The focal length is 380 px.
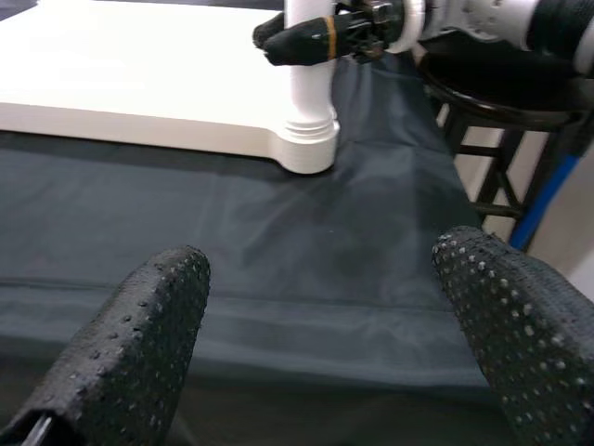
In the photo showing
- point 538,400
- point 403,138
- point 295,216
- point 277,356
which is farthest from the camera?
point 403,138

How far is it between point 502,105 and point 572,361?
56.9 centimetres

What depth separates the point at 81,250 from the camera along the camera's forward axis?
0.995 ft

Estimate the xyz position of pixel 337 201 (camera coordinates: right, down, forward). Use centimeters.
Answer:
(3.3, -2.3, 35.8)

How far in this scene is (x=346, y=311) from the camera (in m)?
0.274

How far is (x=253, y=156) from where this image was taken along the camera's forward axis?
1.348ft

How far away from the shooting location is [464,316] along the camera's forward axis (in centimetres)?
8.9

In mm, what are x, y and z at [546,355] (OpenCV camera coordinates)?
(42, 23, 64)

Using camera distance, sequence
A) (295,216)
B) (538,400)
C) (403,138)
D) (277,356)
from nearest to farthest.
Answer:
(538,400) → (277,356) → (295,216) → (403,138)

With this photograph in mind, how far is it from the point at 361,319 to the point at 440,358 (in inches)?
2.31

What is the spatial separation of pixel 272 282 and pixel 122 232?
0.142 metres

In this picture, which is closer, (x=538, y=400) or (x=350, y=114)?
(x=538, y=400)

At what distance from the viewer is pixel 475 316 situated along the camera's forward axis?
0.084 metres

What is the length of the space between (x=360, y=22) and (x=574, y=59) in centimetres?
16.3

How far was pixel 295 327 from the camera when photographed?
0.263 m

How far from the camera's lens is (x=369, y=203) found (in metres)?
0.357

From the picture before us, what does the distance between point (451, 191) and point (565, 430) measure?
34.0cm

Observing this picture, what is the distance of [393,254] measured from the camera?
31.2cm

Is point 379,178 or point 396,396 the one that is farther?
point 379,178

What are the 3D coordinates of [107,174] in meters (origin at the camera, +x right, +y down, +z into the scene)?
(-0.202, -0.052, 0.379)

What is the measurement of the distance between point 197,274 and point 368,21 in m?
0.259

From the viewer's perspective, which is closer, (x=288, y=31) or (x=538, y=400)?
(x=538, y=400)

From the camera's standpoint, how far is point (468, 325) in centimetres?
8.7
